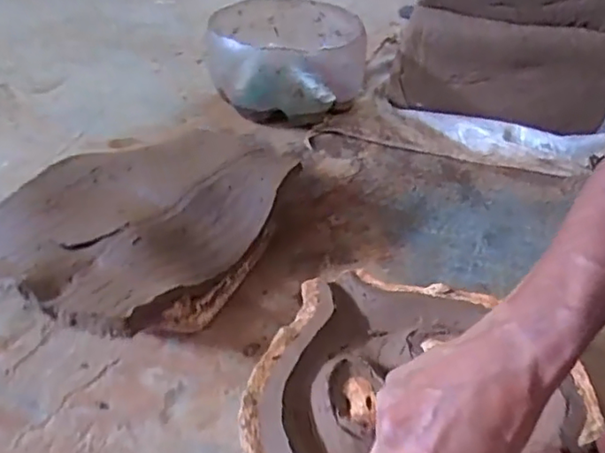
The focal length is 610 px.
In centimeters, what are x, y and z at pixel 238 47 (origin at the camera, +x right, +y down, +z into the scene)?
(-8.7, -25.0, 85.6)

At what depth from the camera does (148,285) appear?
22.31 inches

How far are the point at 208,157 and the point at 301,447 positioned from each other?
1.232 feet

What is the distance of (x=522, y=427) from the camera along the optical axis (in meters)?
0.34

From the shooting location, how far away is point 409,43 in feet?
2.87

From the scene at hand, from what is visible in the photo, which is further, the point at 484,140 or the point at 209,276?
the point at 484,140

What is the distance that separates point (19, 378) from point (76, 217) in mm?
167

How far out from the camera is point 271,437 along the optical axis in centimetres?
46.6

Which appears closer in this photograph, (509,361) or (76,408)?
(509,361)

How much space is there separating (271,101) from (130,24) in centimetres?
50.3

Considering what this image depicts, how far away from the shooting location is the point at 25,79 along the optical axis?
108.8cm

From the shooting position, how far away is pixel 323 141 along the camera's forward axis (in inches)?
35.33

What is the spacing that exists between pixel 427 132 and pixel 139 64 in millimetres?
532

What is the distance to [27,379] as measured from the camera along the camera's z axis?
570mm

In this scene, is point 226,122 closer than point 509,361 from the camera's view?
No

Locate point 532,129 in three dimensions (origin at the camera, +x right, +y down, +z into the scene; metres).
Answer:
(0.345, -0.146, 0.884)

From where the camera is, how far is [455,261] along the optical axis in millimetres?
696

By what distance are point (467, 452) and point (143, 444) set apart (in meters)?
0.30

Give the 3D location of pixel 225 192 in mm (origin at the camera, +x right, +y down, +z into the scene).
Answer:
(-84, -38, 682)

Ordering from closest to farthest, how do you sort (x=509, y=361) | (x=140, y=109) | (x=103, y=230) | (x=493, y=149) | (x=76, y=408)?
(x=509, y=361) → (x=76, y=408) → (x=103, y=230) → (x=493, y=149) → (x=140, y=109)

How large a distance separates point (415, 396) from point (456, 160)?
1.866ft

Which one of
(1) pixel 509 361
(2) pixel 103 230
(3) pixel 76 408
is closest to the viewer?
(1) pixel 509 361

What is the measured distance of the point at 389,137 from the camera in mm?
892
